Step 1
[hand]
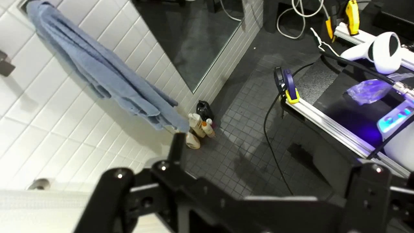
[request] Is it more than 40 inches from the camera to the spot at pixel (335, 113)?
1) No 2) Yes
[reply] 1) No
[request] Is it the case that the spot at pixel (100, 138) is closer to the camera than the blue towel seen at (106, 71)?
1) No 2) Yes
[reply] 1) No
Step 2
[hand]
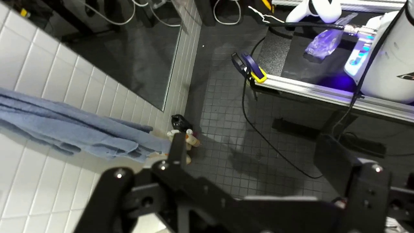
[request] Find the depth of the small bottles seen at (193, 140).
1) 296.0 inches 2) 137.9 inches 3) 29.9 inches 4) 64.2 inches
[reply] 4) 64.2 inches
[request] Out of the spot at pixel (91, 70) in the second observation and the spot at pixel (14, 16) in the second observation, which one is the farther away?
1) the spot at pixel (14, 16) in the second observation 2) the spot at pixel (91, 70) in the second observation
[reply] 2) the spot at pixel (91, 70) in the second observation
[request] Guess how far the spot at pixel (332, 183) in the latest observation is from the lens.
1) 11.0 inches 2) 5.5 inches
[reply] 2) 5.5 inches
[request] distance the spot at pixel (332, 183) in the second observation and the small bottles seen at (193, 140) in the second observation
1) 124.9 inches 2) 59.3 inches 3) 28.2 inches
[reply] 2) 59.3 inches
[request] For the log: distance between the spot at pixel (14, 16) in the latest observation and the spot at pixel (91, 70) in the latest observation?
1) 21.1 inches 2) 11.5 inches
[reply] 2) 11.5 inches
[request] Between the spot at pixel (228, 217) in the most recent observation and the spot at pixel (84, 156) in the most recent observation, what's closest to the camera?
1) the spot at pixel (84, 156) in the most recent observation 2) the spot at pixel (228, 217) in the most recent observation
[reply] 2) the spot at pixel (228, 217) in the most recent observation
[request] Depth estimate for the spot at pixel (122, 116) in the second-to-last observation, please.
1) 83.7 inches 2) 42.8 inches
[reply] 2) 42.8 inches
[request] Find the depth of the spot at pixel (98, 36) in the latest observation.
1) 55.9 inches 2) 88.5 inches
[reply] 2) 88.5 inches
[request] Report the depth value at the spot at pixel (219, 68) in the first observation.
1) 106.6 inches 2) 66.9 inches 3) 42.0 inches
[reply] 2) 66.9 inches
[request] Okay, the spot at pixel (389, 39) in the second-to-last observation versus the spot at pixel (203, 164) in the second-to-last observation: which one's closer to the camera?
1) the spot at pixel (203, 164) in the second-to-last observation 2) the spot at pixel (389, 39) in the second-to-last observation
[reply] 2) the spot at pixel (389, 39) in the second-to-last observation
